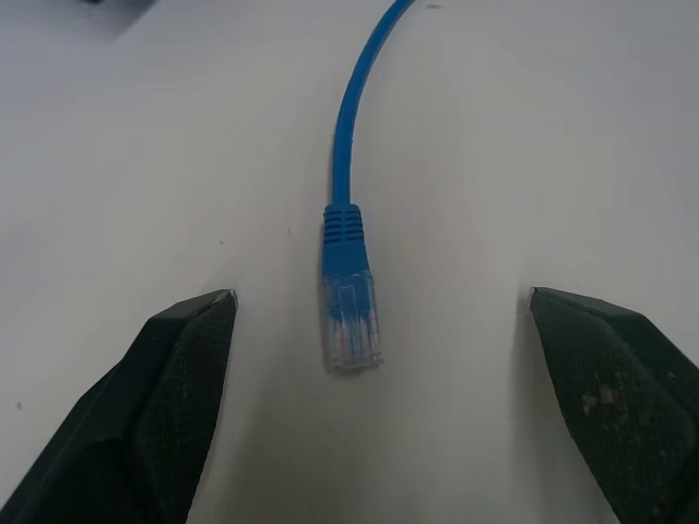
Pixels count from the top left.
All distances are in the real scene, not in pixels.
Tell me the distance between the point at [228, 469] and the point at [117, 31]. 15.2 cm.
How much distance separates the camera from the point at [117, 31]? 15.0 cm.
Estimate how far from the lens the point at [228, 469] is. 8.5 cm.
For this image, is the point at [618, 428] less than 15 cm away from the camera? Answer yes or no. Yes.
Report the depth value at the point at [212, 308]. 8.7 cm.
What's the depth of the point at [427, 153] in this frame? 12.2 cm.
